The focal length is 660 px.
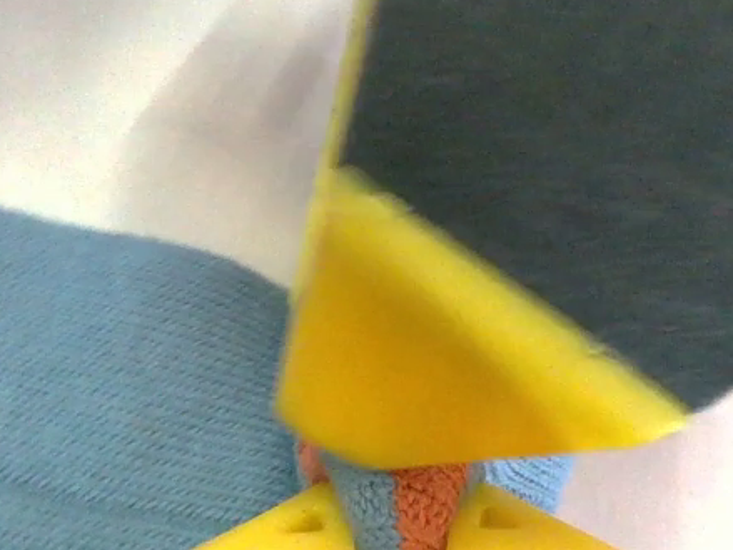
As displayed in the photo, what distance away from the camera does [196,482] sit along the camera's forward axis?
0.11 metres

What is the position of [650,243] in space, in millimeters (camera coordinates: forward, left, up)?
(49, -21, 2)

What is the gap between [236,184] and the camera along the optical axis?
0.14m

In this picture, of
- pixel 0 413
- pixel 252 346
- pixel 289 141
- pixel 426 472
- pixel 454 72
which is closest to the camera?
pixel 454 72

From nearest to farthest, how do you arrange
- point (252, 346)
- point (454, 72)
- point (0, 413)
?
point (454, 72) < point (0, 413) < point (252, 346)

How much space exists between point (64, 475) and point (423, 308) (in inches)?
3.12

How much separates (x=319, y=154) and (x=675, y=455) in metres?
0.11

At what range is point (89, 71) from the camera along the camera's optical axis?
0.467 ft

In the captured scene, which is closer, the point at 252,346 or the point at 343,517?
the point at 343,517

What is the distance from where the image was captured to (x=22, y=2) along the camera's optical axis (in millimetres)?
144

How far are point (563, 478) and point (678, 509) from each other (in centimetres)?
3.6

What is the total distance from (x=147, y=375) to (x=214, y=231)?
0.03 metres

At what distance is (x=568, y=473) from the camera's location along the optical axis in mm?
142

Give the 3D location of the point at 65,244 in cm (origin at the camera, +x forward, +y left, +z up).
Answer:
(12.2, 5.5, 0.5)

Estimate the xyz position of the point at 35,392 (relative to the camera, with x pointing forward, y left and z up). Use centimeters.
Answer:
(10.8, 5.4, -1.9)

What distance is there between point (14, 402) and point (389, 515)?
6.7cm

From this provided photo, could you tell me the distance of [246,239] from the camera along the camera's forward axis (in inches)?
5.44

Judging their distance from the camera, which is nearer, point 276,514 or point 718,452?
point 276,514

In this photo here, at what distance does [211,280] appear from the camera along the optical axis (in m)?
0.13

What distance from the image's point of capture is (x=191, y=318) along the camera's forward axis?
0.410ft

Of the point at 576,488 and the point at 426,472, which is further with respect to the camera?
the point at 576,488

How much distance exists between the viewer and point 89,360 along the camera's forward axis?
0.374ft

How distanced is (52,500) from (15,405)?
0.054ft
